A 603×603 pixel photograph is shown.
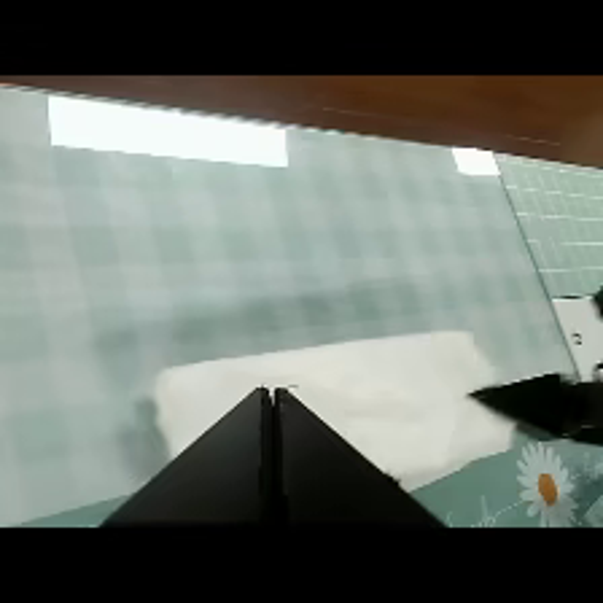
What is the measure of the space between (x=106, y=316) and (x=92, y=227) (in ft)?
0.271

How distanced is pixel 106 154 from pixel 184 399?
0.788 feet

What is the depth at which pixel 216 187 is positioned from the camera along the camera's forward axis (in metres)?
0.667

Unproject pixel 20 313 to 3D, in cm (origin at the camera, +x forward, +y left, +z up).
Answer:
(50.3, 20.3, -0.1)

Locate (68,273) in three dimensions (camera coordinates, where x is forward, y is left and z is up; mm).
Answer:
(538, 177, 32)

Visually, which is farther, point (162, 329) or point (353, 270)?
point (353, 270)

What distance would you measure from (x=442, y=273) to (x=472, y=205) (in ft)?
0.520

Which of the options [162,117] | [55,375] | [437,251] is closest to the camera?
[55,375]

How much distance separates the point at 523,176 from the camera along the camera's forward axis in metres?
1.062

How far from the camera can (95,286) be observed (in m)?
0.549

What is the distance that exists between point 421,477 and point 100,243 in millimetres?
407

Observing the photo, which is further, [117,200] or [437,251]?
[437,251]

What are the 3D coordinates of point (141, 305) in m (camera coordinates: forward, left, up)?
(0.568, 0.123, 0.006)

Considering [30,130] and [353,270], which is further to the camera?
[353,270]

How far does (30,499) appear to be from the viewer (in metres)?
0.461

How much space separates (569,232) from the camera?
1086 millimetres

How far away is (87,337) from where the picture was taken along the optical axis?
0.529 meters

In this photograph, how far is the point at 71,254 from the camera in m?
0.546

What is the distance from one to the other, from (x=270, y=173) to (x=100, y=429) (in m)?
0.349

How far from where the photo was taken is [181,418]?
552 mm

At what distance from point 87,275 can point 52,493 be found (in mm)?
181

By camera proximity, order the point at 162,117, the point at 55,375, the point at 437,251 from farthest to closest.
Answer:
the point at 437,251
the point at 162,117
the point at 55,375

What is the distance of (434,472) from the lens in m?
0.704
